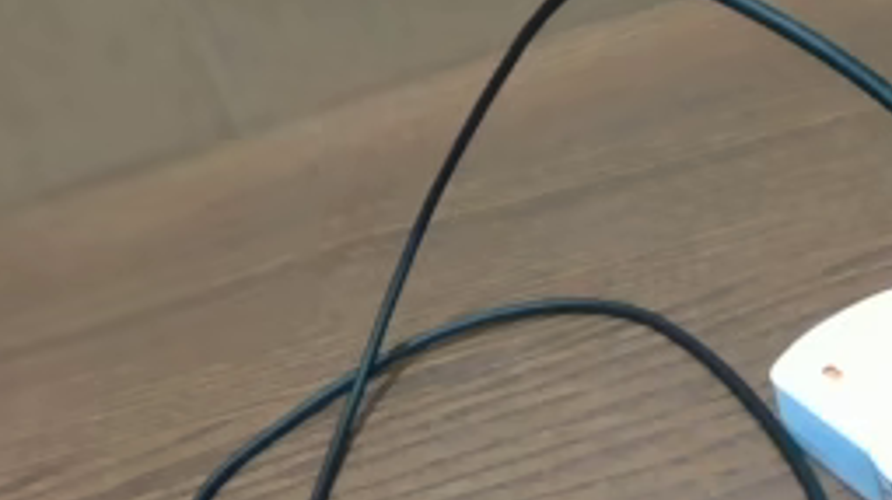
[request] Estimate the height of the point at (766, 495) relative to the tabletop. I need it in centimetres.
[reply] about 0.0 cm
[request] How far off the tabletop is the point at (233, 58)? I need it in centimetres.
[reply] about 4.4 cm
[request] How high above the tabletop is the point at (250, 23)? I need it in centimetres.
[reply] about 6.0 cm
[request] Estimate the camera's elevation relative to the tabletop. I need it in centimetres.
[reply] about 25.4 cm
